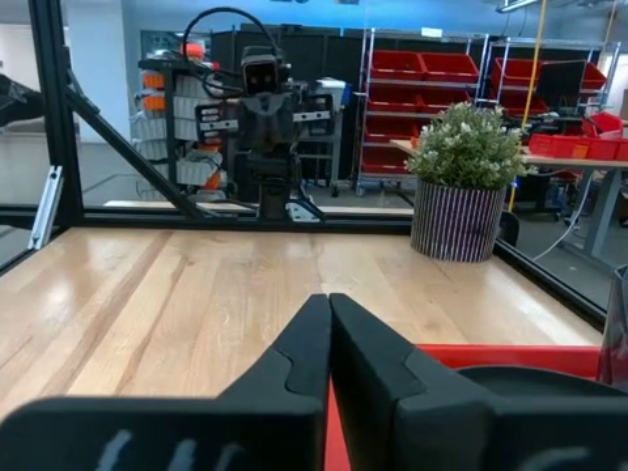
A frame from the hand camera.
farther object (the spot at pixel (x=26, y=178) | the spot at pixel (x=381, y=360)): the spot at pixel (x=26, y=178)
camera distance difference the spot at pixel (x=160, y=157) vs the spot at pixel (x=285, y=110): 233.1 centimeters
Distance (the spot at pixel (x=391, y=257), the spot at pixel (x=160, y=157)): 256.1 centimeters
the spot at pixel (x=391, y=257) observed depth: 67.4 centimeters
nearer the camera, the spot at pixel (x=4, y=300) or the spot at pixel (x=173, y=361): the spot at pixel (x=173, y=361)
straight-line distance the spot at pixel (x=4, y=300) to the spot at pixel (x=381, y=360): 54.3 centimeters
